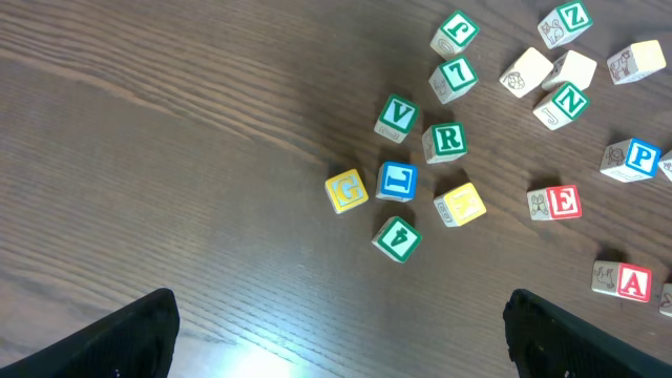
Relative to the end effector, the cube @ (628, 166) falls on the right.
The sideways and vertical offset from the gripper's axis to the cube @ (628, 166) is 27.4 cm right and 4.8 cm down.
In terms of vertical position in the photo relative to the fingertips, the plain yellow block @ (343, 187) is further up.
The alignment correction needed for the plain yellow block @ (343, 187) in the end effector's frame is 0.5 cm right and 5.9 cm down.
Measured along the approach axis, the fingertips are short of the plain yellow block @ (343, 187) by 20.2 cm.
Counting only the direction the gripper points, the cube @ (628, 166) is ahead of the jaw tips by 22.5 cm.
